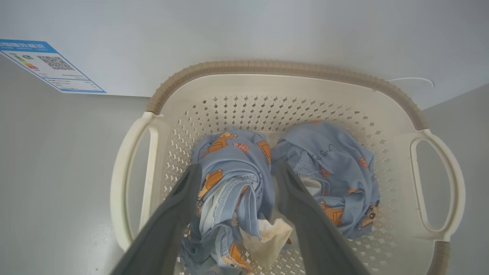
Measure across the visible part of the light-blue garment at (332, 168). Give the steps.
Actual size ≈ 15.2 cm
Opposite edges: (293, 128), (377, 214)
Size in the image = sqrt((377 - 293)^2 + (214 - 128)^2) = 120 px
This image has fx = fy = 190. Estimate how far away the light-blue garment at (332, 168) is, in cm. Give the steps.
Distance from the camera = focal length * actual size / size in the image = 190 * 15.2 / 120 = 24.1 cm
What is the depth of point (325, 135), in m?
0.26
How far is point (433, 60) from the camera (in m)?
0.18
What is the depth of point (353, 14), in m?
0.13
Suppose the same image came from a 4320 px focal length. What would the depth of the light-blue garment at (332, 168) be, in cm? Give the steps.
Distance from the camera = focal length * actual size / size in the image = 4320 * 15.2 / 120 = 547.2 cm
